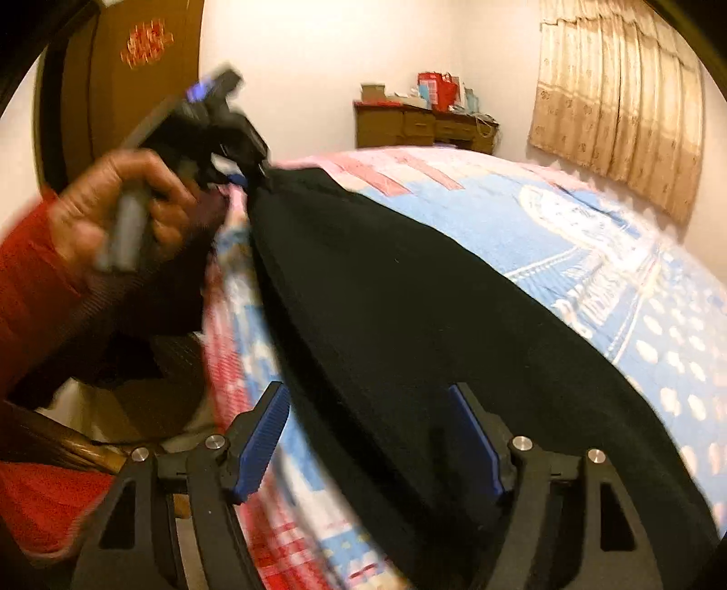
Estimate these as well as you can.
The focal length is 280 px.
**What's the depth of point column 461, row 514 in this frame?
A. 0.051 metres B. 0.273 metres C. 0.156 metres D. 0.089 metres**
D

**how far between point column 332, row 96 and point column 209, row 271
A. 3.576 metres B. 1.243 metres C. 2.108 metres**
C

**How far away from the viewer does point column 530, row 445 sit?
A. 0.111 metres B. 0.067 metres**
B

